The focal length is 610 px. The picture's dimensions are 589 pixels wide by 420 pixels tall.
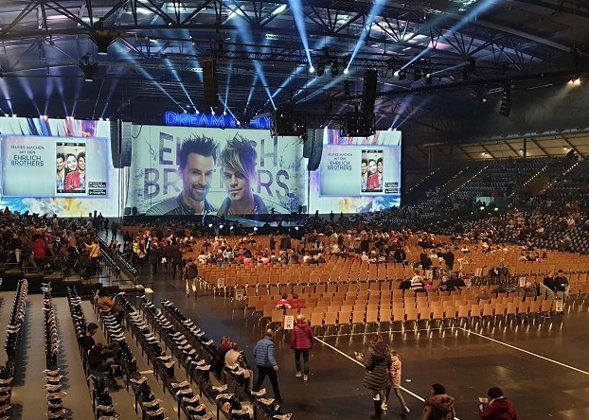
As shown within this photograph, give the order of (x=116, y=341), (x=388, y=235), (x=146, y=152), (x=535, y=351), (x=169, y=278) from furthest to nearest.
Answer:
(x=146, y=152) → (x=388, y=235) → (x=169, y=278) → (x=535, y=351) → (x=116, y=341)

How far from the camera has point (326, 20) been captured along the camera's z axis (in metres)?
27.0

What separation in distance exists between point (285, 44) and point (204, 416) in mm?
23685

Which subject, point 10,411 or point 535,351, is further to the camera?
point 535,351

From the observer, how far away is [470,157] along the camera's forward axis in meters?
49.7

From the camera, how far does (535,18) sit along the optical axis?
1020 inches

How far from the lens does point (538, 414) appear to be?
898 cm

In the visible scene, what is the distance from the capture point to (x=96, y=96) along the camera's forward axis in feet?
119

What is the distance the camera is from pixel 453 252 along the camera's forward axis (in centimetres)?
2485

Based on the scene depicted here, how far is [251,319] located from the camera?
1516 centimetres

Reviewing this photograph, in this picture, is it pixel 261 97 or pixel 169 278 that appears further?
pixel 261 97

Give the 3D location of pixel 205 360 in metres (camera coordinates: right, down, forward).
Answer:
(-1.53, 2.60, 10.52)

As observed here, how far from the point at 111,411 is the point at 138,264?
17.3m

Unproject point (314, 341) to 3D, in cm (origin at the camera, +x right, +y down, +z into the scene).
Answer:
(44, 289, 1336)

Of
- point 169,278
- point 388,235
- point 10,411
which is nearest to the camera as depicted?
point 10,411

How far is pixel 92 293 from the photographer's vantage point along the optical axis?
630 inches

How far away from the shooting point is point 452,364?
458 inches

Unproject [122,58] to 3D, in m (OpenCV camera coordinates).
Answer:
(-8.65, -7.65, 30.79)

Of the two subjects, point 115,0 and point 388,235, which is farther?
point 388,235

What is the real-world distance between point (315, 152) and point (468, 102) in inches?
519

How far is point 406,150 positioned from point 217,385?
44228 mm

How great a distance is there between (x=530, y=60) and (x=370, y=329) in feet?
77.2

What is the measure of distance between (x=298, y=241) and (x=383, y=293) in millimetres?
13860
